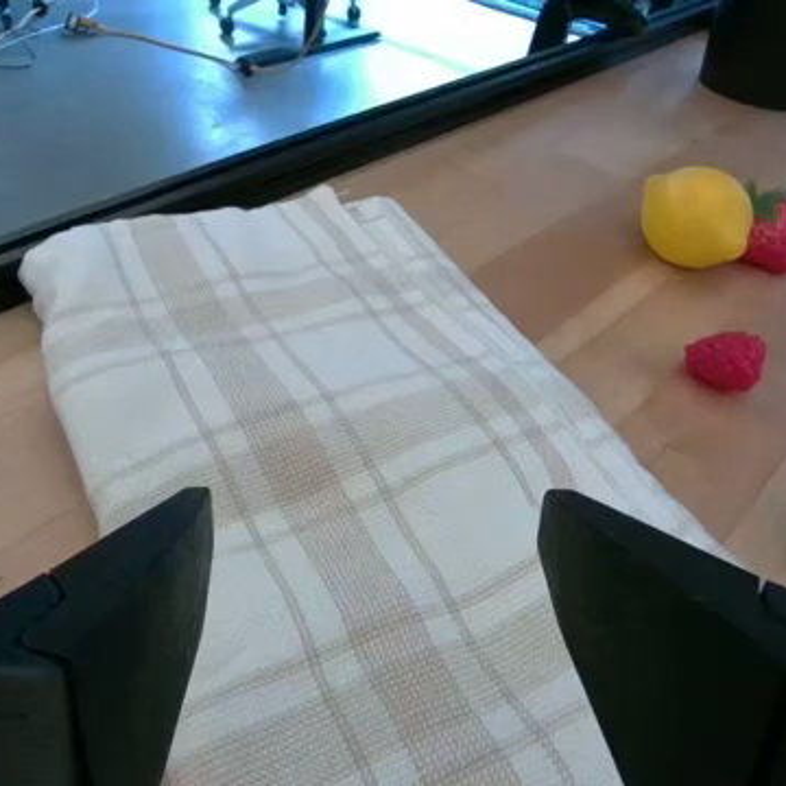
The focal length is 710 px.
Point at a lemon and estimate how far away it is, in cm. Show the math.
Position in the image: (699, 215)
Opposite edges: (696, 167), (696, 267)
Apparent size = 267 − 167 = 100 px
Actual size ≈ 4.6 cm
Distance = focal length × actual size ÷ apparent size = 710 × 4.6 ÷ 100 = 32.7 cm
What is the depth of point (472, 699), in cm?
17.2
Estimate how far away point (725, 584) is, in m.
0.07
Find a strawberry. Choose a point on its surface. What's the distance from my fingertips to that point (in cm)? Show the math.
Where the fingertips would meet: pixel (371, 522), depth ≈ 11.0 cm
Strawberry: pixel (771, 247), depth ≈ 33.2 cm
Ahead = object depth − fingertip depth = 33.2 − 11.0 = 22.2 cm
Right of the fingertips ≈ 21.1 cm
Down from the fingertips ≈ -9.1 cm
Total distance = √(ahead² + right² + down²) = √(22.2² + 21.1² + (-9.1)²) = 32.0 cm
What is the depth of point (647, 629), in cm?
7.7
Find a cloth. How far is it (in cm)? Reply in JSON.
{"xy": [291, 370], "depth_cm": 24.6}
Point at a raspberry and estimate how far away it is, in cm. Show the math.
Position in the image: (728, 352)
Opposite edges: (725, 332), (725, 391)
Apparent size = 391 − 332 = 59 px
Actual size ≈ 2.3 cm
Distance = focal length × actual size ÷ apparent size = 710 × 2.3 ÷ 59 = 27.7 cm
